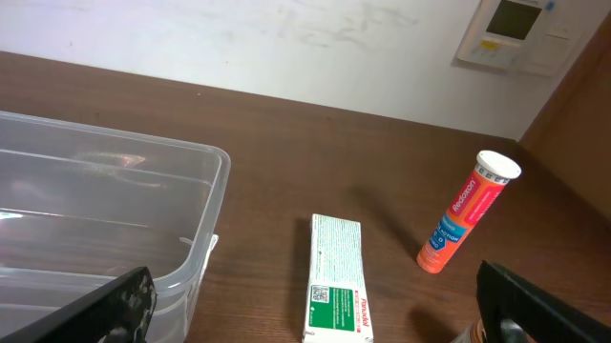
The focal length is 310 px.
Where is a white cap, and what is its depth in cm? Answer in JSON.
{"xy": [499, 165], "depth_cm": 24.9}
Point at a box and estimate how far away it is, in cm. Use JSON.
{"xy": [111, 191], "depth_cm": 27.5}
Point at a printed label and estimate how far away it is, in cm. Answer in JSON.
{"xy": [472, 185], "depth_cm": 26.3}
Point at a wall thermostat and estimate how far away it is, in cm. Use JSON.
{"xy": [512, 23], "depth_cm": 54.9}
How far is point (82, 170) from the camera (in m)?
0.262
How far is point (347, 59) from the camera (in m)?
0.571
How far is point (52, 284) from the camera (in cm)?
15.4
